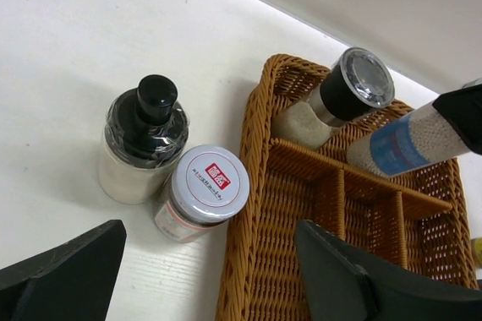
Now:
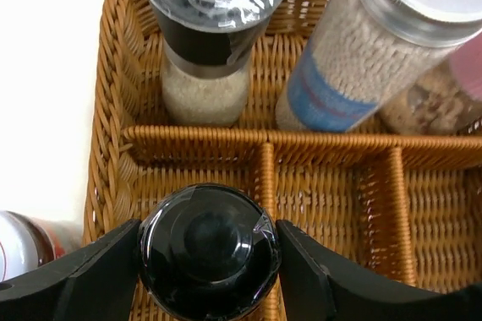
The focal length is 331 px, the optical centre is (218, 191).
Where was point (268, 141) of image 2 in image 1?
[342, 168]
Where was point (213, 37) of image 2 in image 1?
[364, 106]
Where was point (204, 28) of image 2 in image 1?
[365, 101]
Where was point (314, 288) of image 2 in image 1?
on the gripper
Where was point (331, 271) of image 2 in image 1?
on the gripper
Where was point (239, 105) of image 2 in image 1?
[321, 146]
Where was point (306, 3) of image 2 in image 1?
hidden
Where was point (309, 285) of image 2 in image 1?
on the gripper
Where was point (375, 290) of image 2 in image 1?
on the gripper
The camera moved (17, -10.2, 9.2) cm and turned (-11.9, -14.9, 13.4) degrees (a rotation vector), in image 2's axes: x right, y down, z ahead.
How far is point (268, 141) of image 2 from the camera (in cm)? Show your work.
Same point in image 1: (342, 168)
Lens distortion: small
With the camera's turn undone = (342, 168) rotated by (11.9, 14.9, -13.4) degrees = (443, 42)
Parallax in x = 443 − 268 = 175 px
Pixels from centre = 443 − 218 = 225 px
Depth = (focal length × move right − pixels from centre × move ahead) / parallax = (331 × 17 − 225 × 9.2) / 175 = (5627 − 2070) / 175 = 3557 / 175 = 20.3 cm
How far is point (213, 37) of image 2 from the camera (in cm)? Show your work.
Same point in image 1: (364, 106)
Lens distortion: small
With the camera's turn undone = (364, 106) rotated by (11.9, 14.9, -13.4) degrees = (464, -49)
Parallax in x = 464 − 213 = 251 px
Pixels from centre = 464 − 218 = 246 px
Depth = (focal length × move right − pixels from centre × move ahead) / parallax = (331 × 17 − 246 × 9.2) / 251 = (5627 − 2263.2) / 251 = 3363.8 / 251 = 13.4 cm
